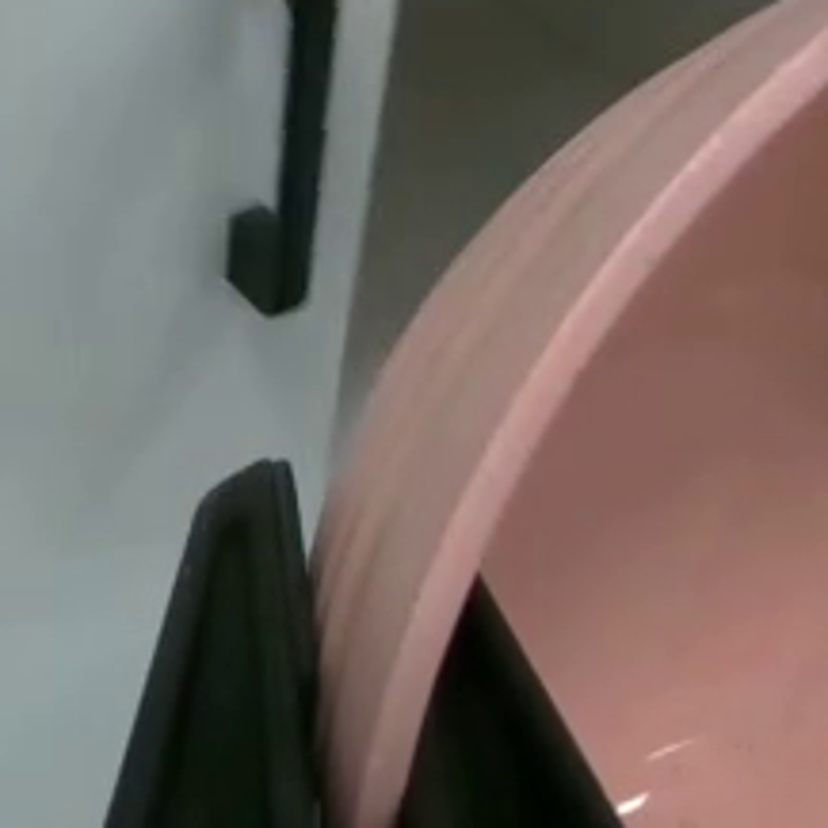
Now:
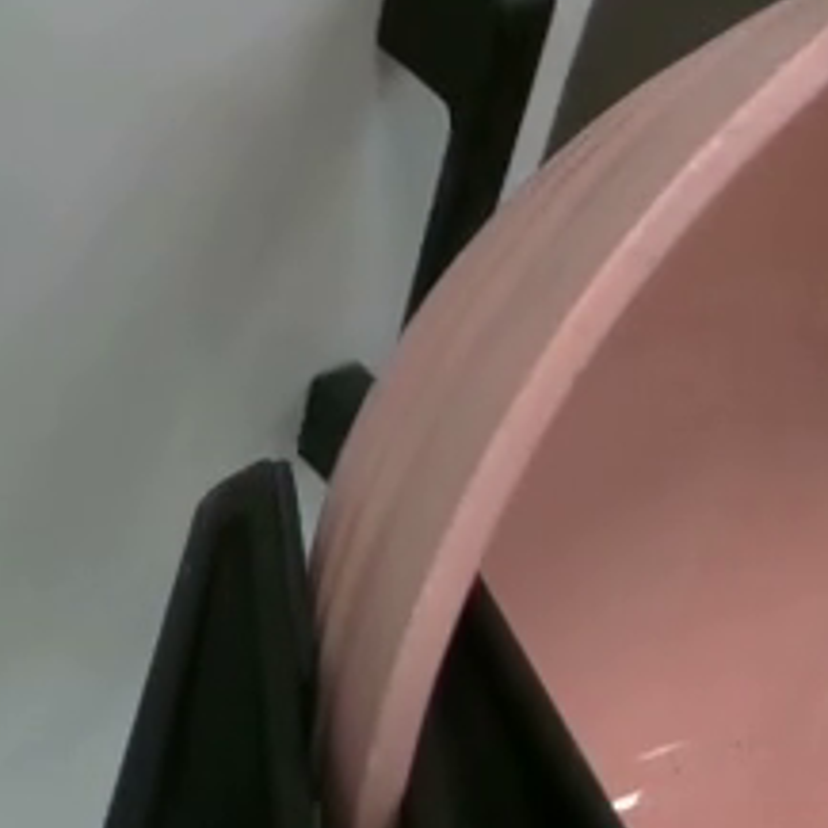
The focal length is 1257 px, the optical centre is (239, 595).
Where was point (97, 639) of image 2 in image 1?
[52, 447]
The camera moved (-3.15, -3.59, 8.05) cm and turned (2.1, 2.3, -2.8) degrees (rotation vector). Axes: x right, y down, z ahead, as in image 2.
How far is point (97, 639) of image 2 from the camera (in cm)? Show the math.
Same point in image 1: (52, 447)
Lens distortion: small
With the camera's turn undone = (52, 447) rotated by (-2.1, -2.3, 2.8) degrees = (7, 482)
Disparity in y = 482 - 639 = -157 px
Pixels from centre = 482 - 595 = -113 px
Depth = (focal length * move down - pixels from centre * move ahead) / disparity = (1257 * (-3.59) - (-113) * 8.05) / (-157) = (-4512.63 - (-909.65)) / (-157) = -3602.98 / (-157) = 22.9 cm
